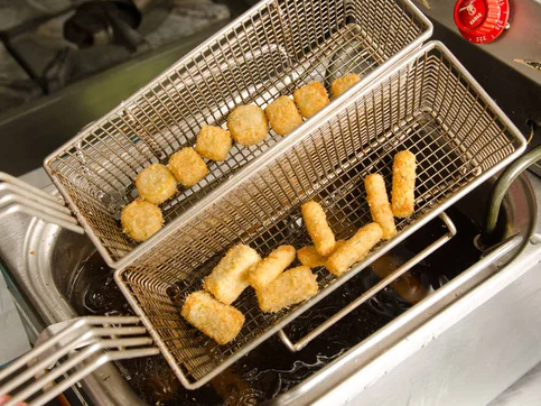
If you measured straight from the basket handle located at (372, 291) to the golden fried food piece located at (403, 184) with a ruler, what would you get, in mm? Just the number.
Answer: 94
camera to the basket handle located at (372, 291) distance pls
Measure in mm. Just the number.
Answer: 654
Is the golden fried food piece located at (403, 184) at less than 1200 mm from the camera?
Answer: Yes
